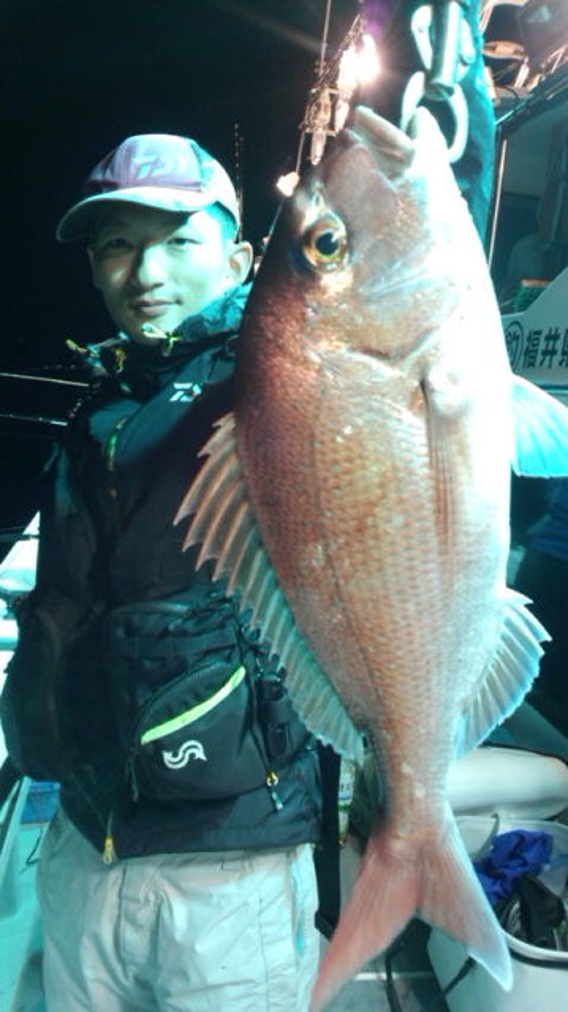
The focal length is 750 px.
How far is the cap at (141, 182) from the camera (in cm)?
85.0
